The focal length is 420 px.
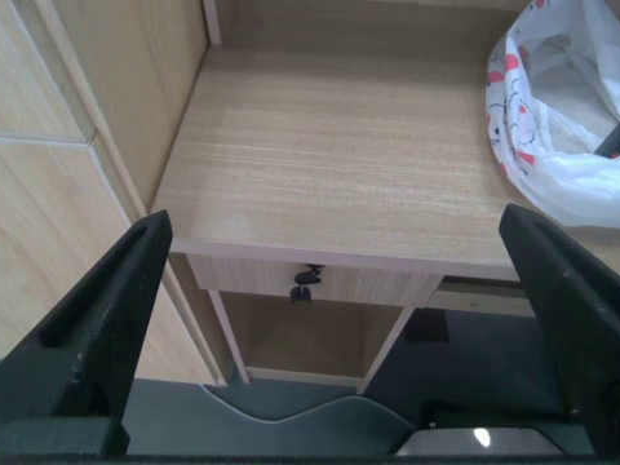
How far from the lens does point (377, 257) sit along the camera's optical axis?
415mm

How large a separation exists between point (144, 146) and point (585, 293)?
39.8cm

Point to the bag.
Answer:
(580,181)

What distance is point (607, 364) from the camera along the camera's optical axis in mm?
85

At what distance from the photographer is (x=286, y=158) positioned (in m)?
0.476

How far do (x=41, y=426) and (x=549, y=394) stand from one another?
1.206 metres

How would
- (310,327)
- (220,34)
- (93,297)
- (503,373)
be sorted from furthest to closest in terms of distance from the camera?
(503,373) > (310,327) > (220,34) > (93,297)

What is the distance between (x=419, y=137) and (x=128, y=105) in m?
0.320

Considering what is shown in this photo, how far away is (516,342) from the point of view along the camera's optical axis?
43.48 inches

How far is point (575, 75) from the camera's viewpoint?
580 millimetres

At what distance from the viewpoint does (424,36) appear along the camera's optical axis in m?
0.633

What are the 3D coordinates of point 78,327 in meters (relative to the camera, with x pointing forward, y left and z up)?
(0.086, 0.048, -0.020)

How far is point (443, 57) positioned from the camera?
605 mm

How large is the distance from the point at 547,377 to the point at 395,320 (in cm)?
66.7

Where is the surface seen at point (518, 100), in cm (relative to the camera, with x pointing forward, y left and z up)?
(46.8, -22.5, 14.3)

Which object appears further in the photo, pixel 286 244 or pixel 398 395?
pixel 398 395

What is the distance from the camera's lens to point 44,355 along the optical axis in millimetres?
75

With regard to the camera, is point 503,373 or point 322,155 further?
point 503,373
